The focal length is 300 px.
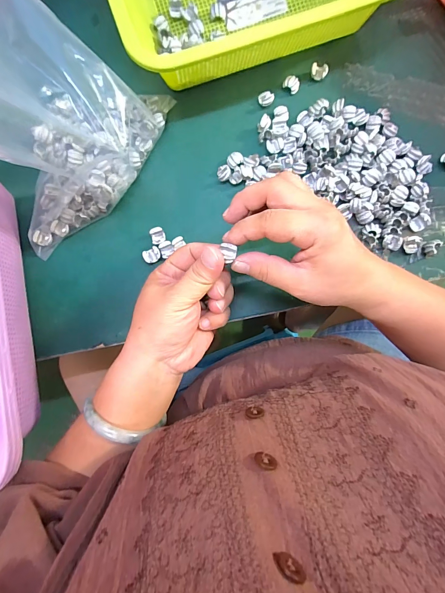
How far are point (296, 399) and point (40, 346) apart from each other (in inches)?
10.20

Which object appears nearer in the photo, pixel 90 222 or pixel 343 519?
pixel 343 519

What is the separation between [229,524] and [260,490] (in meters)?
0.022

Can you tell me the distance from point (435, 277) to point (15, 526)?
0.397 m

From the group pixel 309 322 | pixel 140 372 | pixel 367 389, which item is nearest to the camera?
pixel 367 389

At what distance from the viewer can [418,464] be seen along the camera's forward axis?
0.147 metres

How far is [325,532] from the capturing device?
13.3cm

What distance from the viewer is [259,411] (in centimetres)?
19.3

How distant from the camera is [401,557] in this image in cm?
12.5

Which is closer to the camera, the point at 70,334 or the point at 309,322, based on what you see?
the point at 70,334

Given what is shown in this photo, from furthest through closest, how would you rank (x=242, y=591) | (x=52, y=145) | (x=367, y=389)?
(x=52, y=145) > (x=367, y=389) > (x=242, y=591)

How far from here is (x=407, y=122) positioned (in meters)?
0.308

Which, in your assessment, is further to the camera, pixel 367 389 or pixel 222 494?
pixel 367 389

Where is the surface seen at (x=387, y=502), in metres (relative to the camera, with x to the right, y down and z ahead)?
(0.078, 0.098, 0.141)

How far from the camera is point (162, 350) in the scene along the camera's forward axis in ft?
0.720

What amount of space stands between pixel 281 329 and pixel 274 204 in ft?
2.486

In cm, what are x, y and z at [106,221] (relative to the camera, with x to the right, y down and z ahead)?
(-12.4, -8.1, 31.7)

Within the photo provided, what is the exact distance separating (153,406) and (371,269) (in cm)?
19.6

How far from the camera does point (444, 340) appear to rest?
227 mm

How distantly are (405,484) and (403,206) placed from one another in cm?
25.0

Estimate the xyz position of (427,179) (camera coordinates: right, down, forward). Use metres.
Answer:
(0.210, -0.120, 0.304)

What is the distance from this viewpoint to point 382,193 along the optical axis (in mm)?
295

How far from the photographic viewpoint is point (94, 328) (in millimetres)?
306
